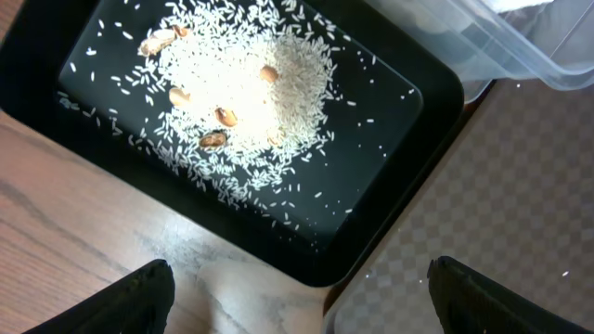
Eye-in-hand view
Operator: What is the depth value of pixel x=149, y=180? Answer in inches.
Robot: 8.8 in.
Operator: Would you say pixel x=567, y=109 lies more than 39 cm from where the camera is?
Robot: No.
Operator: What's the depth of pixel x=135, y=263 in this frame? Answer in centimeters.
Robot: 25.3 cm.
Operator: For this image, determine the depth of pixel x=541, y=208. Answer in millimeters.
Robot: 275 mm.
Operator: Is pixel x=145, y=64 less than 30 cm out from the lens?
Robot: Yes.
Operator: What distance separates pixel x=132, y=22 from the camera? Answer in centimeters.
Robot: 22.0 cm.
